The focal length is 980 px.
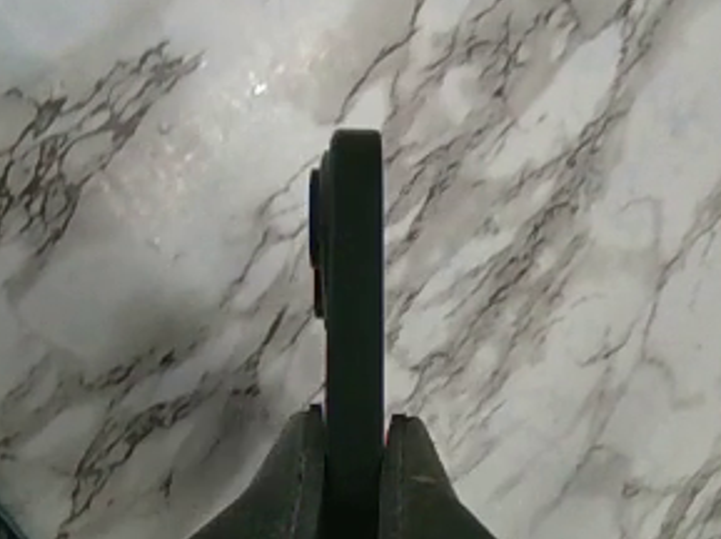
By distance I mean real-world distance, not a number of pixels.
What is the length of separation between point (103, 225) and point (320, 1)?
84 millimetres

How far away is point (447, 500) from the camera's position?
104 mm

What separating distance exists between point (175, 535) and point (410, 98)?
143 mm

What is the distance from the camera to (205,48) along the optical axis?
250 mm

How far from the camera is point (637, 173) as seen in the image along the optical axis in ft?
1.188

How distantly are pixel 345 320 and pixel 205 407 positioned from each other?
146mm

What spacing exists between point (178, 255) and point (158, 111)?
3.7cm

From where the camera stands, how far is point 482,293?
32.7cm

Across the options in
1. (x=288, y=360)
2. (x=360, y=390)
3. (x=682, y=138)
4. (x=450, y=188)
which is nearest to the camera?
(x=360, y=390)

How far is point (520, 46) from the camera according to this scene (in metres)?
0.314

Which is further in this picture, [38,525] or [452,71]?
[452,71]

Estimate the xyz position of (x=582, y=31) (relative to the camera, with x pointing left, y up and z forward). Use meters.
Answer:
(-0.075, 0.080, 0.329)

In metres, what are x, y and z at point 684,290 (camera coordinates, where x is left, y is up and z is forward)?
(-0.134, -0.009, 0.397)

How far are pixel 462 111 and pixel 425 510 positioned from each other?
8.59 inches

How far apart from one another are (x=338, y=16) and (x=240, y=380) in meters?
0.104

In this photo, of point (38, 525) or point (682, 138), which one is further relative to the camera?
point (682, 138)

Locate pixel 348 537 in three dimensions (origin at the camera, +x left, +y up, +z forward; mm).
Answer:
(1, -26, 94)

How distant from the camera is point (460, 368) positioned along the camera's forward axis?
12.89 inches

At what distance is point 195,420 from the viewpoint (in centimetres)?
27.0

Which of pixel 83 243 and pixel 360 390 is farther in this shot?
pixel 83 243

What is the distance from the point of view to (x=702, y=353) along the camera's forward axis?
0.415 metres

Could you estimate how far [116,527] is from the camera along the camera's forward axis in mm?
262

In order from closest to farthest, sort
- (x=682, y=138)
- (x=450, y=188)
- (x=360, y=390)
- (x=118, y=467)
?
(x=360, y=390)
(x=118, y=467)
(x=450, y=188)
(x=682, y=138)
